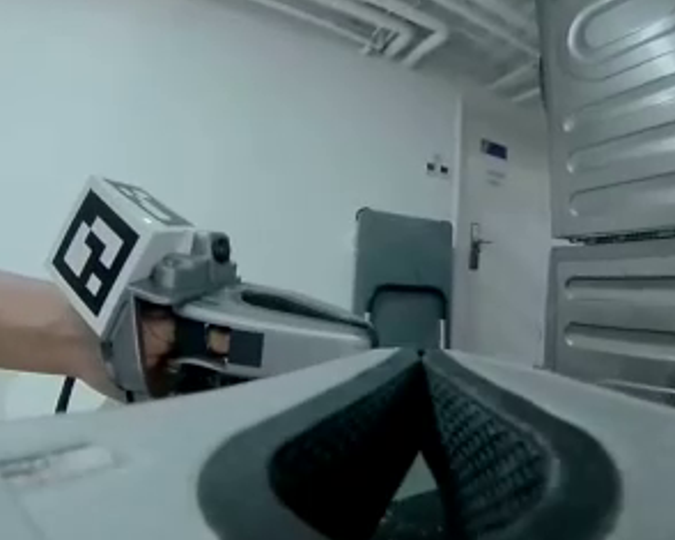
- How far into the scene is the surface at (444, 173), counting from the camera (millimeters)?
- 2321 millimeters.
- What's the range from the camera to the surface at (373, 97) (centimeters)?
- 210.6 centimeters.
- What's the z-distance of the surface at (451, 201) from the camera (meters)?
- 2.344 meters.
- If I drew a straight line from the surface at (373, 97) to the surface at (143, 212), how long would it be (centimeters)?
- 223.1 centimeters.
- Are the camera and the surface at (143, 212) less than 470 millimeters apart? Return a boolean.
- True
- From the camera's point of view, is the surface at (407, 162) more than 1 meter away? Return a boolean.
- True
